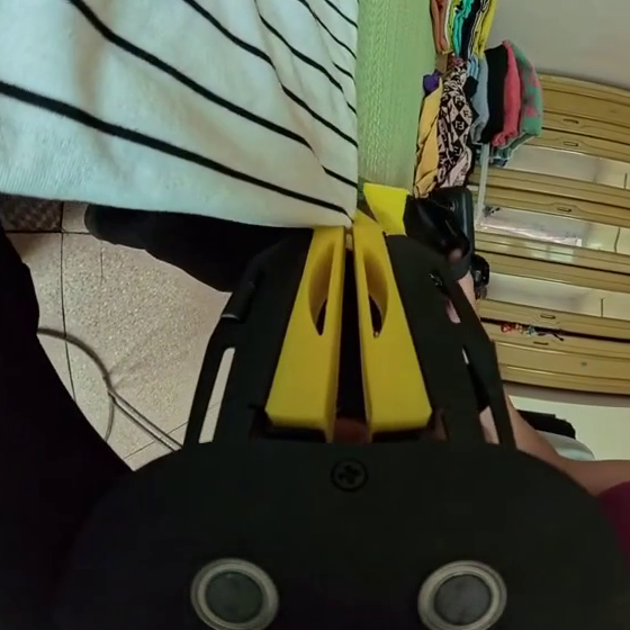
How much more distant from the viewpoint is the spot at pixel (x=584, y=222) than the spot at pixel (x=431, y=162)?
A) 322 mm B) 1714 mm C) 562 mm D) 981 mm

C)

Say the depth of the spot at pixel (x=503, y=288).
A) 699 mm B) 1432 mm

B)

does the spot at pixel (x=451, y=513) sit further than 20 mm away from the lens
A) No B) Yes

B)

